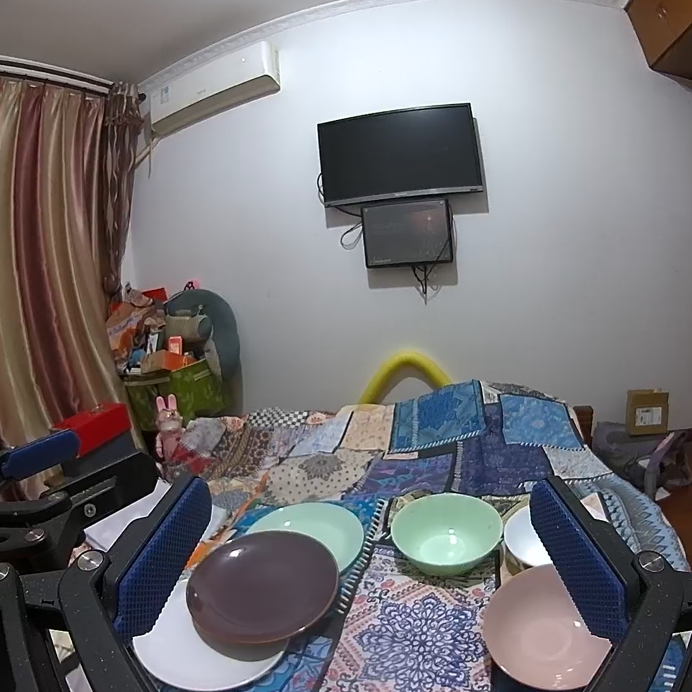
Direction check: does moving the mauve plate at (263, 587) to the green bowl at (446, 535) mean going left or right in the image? right
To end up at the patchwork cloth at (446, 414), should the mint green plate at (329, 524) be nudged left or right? right
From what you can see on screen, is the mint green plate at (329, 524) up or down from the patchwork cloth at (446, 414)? down
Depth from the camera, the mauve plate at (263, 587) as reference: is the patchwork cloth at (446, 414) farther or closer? farther
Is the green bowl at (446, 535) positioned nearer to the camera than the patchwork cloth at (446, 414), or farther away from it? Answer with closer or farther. closer
